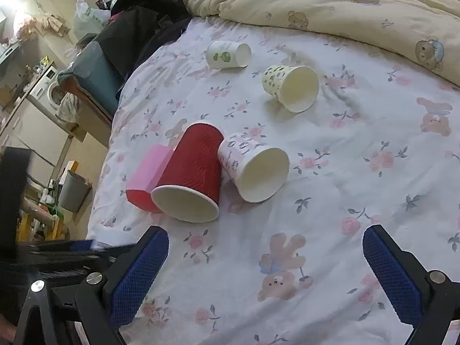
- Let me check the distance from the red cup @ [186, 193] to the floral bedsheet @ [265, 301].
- Approximately 14.4 cm
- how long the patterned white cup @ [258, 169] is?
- Approximately 8.7 cm
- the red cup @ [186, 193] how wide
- Approximately 7.1 cm
